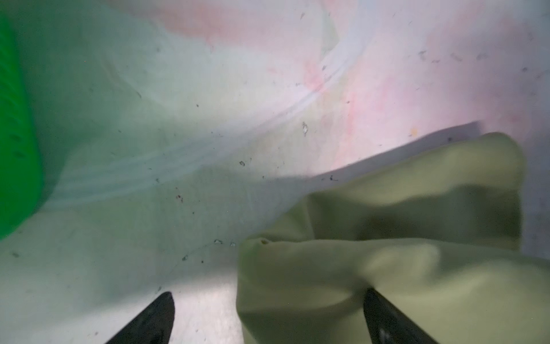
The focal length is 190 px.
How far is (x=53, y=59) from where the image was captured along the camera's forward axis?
0.335ft

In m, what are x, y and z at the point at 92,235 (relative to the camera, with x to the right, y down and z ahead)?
(-0.098, 0.026, 0.107)

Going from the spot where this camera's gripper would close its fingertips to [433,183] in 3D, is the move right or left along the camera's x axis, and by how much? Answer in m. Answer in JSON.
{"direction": "right", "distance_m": 0.115}

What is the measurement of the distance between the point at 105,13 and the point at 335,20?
0.453 ft

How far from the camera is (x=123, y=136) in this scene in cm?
10.9

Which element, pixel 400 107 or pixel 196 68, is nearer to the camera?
pixel 196 68

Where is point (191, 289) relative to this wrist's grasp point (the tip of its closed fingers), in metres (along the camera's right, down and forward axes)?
(-0.046, 0.008, 0.022)

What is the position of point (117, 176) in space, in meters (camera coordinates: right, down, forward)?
(-0.085, -0.005, 0.108)

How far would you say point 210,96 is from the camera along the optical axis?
0.384ft

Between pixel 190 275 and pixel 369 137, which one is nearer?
pixel 190 275

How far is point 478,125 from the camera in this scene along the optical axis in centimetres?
15.4

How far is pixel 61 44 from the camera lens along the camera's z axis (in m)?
0.103

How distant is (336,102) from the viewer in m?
0.132

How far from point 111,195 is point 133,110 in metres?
0.046

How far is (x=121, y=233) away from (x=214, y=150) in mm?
68

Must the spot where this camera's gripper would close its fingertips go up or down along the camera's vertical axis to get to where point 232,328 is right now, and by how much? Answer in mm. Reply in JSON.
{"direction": "down", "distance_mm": 33}

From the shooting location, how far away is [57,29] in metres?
0.102

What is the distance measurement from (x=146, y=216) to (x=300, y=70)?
0.127 meters

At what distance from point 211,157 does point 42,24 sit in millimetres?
106

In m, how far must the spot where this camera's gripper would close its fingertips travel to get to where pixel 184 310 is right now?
0.058

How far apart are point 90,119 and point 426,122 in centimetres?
22.0

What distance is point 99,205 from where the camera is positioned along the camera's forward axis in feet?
0.351

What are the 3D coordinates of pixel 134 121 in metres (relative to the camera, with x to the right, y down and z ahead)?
(-0.076, -0.034, 0.110)

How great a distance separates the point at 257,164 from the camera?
123 millimetres
